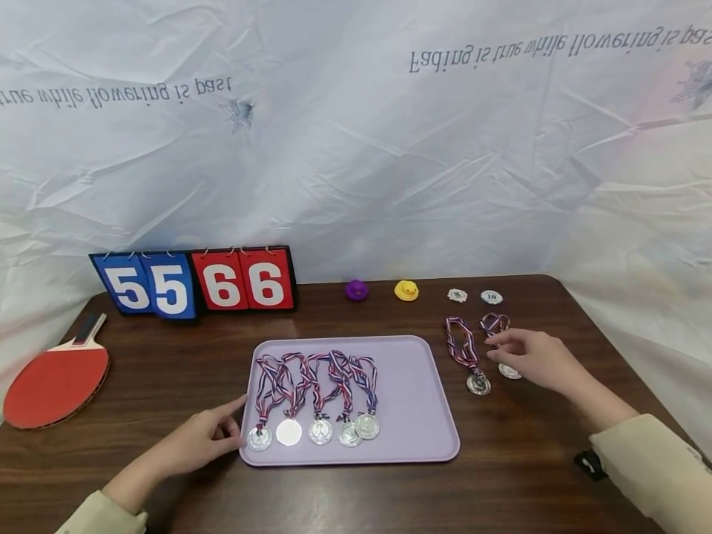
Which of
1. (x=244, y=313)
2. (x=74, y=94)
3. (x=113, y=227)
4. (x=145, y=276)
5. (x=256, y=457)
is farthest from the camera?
(x=244, y=313)

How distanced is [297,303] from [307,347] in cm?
13.1

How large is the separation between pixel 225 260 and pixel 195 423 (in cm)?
29.4

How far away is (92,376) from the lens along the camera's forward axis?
525 millimetres

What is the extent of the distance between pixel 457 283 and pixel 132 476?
2.099 ft

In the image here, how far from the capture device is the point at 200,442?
1.292 feet

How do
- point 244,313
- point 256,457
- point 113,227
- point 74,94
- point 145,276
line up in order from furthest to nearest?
point 244,313, point 145,276, point 113,227, point 256,457, point 74,94

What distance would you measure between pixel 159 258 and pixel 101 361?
0.221 m

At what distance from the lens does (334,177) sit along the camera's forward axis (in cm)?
52.7

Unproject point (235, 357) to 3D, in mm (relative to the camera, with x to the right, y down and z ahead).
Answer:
(-214, 178, 590)

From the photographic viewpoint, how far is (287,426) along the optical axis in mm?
493

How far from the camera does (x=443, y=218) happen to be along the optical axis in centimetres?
62.8

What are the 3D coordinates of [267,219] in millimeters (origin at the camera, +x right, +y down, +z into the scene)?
(-155, -92, 584)

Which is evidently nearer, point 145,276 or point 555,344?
point 555,344

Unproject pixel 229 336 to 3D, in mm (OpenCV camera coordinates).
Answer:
(-239, 147, 627)

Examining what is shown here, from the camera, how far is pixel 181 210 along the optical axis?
571 mm

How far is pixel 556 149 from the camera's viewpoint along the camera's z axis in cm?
55.3

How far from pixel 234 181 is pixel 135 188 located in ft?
0.492

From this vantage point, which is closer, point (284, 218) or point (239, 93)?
point (239, 93)

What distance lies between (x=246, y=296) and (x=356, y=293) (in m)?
0.215

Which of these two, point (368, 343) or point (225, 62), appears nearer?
point (225, 62)

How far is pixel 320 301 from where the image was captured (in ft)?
2.352

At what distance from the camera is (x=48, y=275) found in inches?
22.53
